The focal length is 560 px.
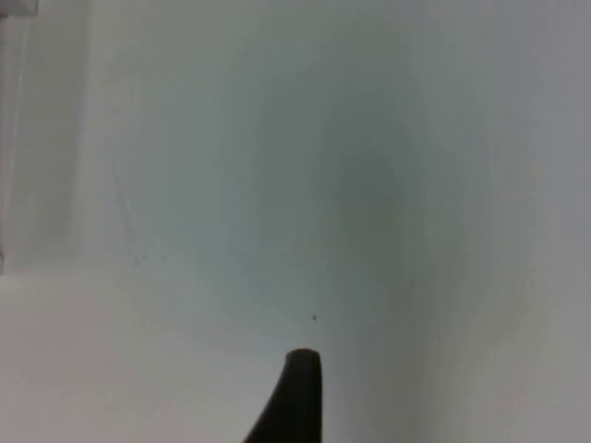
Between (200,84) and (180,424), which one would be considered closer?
(180,424)

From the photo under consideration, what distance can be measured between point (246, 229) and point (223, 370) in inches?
3.37

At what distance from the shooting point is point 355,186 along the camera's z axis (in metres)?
0.349

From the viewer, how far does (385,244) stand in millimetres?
344

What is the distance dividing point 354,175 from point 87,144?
16.8cm

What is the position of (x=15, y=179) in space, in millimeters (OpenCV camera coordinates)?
(-173, -36, 353)

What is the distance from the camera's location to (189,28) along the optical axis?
36.7 centimetres

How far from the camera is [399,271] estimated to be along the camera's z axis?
341 millimetres

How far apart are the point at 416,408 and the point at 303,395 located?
0.254 meters

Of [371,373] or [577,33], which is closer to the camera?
[371,373]

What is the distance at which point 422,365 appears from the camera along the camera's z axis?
13.07 inches

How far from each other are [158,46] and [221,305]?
0.565 feet

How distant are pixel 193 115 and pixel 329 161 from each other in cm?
9.1

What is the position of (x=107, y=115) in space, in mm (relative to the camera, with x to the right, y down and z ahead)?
(-118, -77, 358)

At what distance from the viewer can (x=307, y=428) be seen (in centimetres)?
8.4

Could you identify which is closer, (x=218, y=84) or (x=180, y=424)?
(x=180, y=424)

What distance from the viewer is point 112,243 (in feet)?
1.135

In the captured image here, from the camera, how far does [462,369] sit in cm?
33.1

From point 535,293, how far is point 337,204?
0.129 metres

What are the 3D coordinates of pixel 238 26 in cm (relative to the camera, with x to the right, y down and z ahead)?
(-3.6, -13.7, 36.7)

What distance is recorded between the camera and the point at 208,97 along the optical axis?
360 mm
